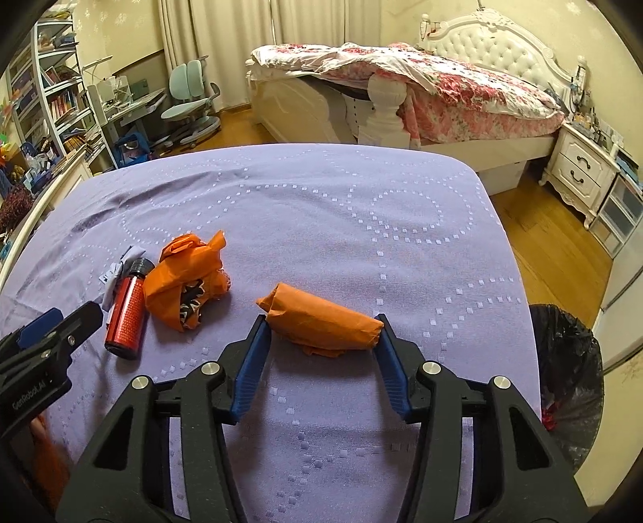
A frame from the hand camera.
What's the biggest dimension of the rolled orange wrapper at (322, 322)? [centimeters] 5.5 cm.
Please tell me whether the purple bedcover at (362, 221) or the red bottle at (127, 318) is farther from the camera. The purple bedcover.
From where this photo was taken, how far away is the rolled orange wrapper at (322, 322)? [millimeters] 98 mm.
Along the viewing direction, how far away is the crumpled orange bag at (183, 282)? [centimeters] 11.6 cm.
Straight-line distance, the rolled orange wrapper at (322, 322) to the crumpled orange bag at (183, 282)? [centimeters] 7.6 cm.
